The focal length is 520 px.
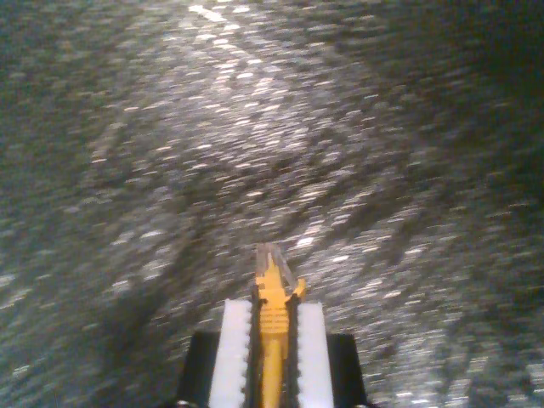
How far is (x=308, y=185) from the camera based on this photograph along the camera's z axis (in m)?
0.230

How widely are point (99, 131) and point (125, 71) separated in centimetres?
2.9

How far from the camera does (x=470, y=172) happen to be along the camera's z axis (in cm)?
23.1

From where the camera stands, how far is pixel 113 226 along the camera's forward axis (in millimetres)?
227

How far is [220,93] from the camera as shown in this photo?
233mm

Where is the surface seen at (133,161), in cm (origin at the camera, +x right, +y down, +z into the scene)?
(-6.4, -1.8, 23.0)

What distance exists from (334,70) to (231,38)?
0.048m

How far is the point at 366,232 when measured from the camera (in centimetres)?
22.9

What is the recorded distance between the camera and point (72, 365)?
222mm

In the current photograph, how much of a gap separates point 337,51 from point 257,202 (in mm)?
77

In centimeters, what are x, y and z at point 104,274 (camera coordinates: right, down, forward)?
(-7.5, 3.2, 22.5)

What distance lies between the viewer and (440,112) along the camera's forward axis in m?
0.233

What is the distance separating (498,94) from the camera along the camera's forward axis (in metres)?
0.233

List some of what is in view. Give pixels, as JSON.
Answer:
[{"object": "cable", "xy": [272, 341]}]

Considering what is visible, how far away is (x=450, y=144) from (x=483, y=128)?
1.6 cm
